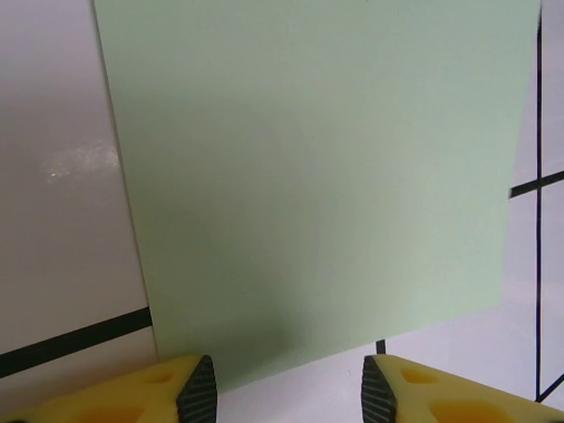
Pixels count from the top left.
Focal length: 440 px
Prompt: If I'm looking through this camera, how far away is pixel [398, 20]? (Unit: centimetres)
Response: 12.1 centimetres from the camera.

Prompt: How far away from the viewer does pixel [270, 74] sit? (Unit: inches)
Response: Depth: 3.8 inches.

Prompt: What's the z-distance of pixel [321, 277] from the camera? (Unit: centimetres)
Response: Maybe 11.2 centimetres.

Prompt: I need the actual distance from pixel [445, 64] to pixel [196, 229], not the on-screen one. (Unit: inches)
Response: About 3.7 inches.

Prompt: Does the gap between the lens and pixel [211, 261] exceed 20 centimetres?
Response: nope

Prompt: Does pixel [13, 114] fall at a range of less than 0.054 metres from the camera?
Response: nope

